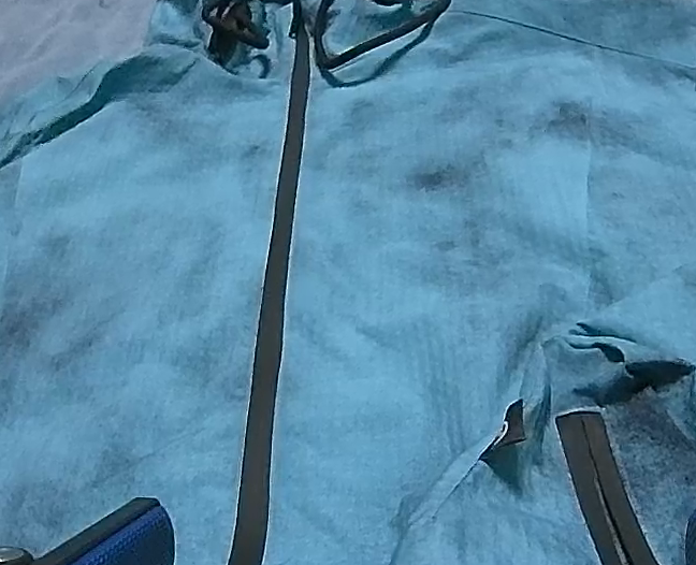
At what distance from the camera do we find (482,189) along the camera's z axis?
420mm

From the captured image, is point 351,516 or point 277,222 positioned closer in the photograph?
point 351,516

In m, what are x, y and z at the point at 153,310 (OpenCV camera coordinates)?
(-0.100, 0.014, 0.400)

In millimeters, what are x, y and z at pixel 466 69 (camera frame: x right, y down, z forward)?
(77, -142, 512)

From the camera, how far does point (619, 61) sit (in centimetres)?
48.1

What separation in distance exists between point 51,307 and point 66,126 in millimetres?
175

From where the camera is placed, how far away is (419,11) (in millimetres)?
547

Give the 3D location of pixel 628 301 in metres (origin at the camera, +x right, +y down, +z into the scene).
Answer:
(0.118, 0.007, 0.323)

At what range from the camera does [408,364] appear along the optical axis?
346mm

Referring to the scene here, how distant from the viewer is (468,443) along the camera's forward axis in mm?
306

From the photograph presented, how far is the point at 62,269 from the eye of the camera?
43.6 centimetres

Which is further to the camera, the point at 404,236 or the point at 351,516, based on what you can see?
the point at 404,236

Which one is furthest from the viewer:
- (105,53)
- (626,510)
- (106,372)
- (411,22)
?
(105,53)

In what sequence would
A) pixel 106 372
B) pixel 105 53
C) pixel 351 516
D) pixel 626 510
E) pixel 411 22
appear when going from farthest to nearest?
pixel 105 53, pixel 411 22, pixel 106 372, pixel 351 516, pixel 626 510

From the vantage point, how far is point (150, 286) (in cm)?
41.6

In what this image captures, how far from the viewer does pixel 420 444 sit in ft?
1.040

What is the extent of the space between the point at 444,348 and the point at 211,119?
262 millimetres

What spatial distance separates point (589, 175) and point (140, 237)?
25.2cm

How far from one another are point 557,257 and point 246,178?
0.201m

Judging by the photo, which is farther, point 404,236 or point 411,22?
point 411,22

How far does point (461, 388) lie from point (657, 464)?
3.67 inches

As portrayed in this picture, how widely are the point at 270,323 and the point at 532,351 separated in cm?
13.0

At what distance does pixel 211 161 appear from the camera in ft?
1.622
